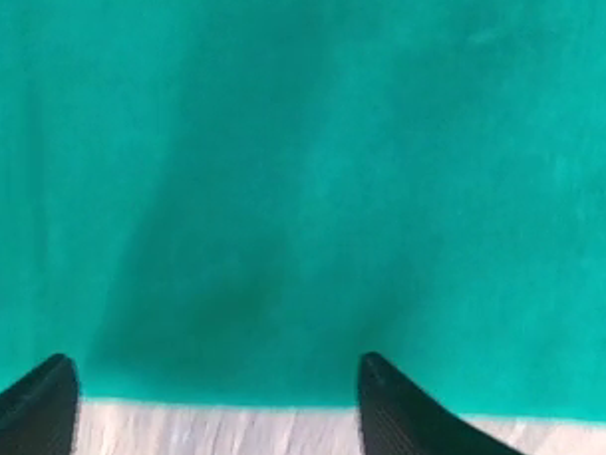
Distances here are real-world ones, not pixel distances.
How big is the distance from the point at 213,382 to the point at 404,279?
47 millimetres

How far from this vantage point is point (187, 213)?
155mm

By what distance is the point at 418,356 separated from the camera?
0.535 feet

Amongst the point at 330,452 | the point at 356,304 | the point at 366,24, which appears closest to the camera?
the point at 366,24

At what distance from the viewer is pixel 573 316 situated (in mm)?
157

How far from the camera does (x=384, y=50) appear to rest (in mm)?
138

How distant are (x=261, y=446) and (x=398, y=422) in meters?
0.083

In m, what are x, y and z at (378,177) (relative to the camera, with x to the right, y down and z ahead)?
(0.014, -0.009, 0.148)

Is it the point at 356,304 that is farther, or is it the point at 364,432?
the point at 356,304

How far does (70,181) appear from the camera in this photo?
0.154 m

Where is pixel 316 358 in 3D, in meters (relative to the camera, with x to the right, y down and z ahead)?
(0.003, 0.028, 0.164)

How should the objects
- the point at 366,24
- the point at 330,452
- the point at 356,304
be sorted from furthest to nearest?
the point at 330,452 → the point at 356,304 → the point at 366,24

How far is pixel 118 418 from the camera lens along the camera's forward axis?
18.4cm

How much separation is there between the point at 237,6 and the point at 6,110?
0.163 ft

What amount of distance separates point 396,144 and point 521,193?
0.081 feet

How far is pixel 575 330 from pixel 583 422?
2.3cm

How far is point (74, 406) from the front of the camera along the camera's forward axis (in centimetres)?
14.0

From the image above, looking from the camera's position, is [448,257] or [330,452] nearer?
[448,257]

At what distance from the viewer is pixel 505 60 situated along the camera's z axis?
137 millimetres

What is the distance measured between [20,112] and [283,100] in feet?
0.168

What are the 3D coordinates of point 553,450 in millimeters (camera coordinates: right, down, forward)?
(56, 50, 176)

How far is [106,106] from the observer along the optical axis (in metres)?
0.147
